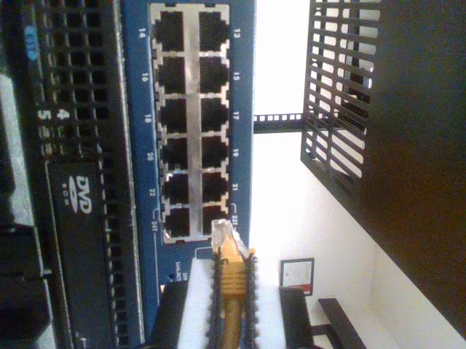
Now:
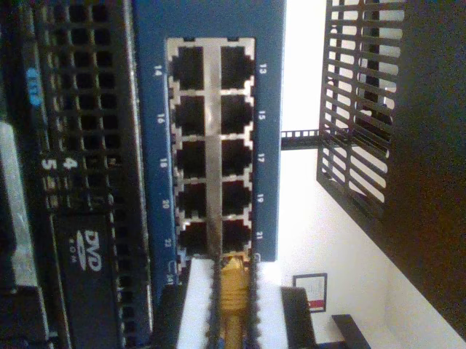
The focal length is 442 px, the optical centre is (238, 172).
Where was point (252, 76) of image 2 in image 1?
[227, 40]
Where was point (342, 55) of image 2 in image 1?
[326, 37]
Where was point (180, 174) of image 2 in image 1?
[164, 130]
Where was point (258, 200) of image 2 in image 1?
[234, 154]
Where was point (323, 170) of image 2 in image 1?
[307, 150]
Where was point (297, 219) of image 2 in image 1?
[285, 205]
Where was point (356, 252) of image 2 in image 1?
[343, 238]
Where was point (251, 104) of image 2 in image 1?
[227, 65]
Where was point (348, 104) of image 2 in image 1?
[330, 84]
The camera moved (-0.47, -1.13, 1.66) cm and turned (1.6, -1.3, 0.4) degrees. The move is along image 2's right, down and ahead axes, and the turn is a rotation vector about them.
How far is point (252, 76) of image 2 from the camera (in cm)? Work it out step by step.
Match in image 1: (227, 40)
Lens distortion: small
Corrected for the turn = (227, 40) rotated by (-1.6, 1.3, -0.4) degrees = (236, 53)
Shift in y = 53 - 76 = -23 px
Pixels from centre = 53 - 172 = -119 px
Depth = (focal length * move down - pixels from centre * move ahead) / shift = (442 * (-1.13) - (-119) * 1.66) / (-23) = (-499.46 - (-197.54)) / (-23) = -301.92 / (-23) = 13.1 cm
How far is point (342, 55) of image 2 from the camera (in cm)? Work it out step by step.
Match in image 1: (326, 37)
Lens distortion: small
Corrected for the turn = (326, 37) rotated by (-1.6, 1.3, -0.4) degrees = (335, 49)
Shift in x = 335 - 342 = -7 px, too small to triangulate
Estimated depth ≈ 51.2 cm
